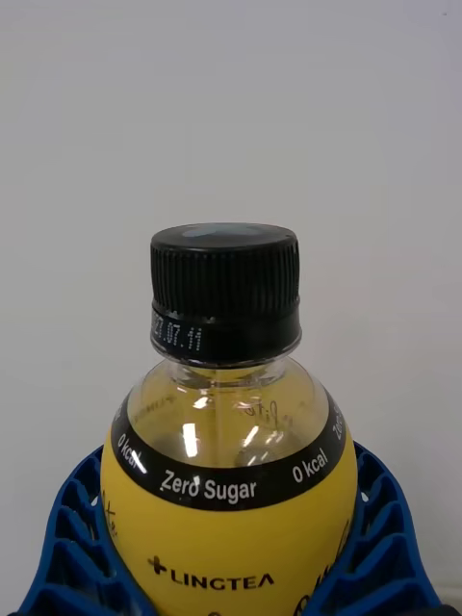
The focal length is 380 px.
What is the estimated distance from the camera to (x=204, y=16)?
9.91 inches

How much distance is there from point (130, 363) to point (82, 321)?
47 mm

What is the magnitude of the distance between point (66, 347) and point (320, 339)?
0.185 m

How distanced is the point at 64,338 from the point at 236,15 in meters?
0.254

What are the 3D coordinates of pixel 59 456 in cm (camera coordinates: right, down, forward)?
(-13.2, 11.5, 29.0)

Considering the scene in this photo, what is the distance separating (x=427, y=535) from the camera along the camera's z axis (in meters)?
0.242

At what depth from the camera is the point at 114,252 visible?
0.892 ft

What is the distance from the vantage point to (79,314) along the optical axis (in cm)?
27.8

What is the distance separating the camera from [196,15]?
253 mm

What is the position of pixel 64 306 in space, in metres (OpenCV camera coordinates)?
(-0.122, -0.002, 0.280)

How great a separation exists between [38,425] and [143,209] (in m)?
0.186

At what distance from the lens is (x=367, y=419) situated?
0.809 feet

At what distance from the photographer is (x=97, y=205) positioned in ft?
0.891

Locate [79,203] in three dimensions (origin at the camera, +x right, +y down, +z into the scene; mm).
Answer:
(-110, -77, 274)

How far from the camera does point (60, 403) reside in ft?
0.935

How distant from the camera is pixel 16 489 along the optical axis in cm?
30.7
